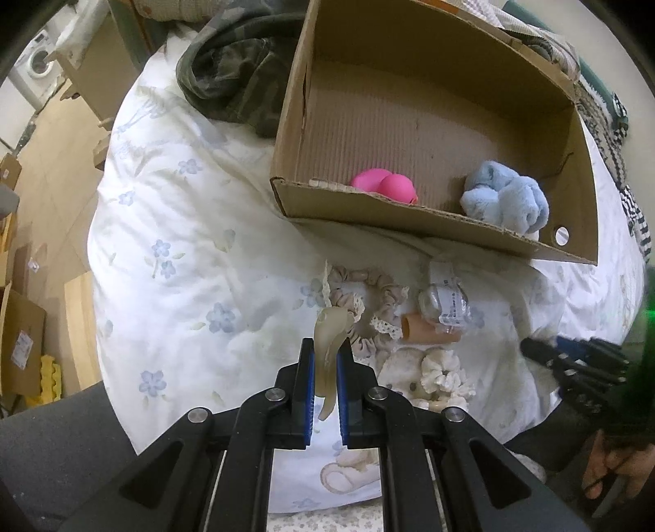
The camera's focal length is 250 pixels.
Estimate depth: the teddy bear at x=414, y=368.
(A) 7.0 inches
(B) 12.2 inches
A
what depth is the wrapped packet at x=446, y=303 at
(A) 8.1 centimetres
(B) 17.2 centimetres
B
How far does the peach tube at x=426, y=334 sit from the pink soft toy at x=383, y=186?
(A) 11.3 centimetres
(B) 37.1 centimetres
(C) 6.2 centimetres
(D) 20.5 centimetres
A
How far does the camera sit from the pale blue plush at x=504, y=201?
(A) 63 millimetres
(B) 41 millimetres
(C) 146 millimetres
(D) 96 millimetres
C
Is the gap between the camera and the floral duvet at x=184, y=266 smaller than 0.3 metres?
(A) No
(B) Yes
B
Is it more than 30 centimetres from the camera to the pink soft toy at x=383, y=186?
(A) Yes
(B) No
B
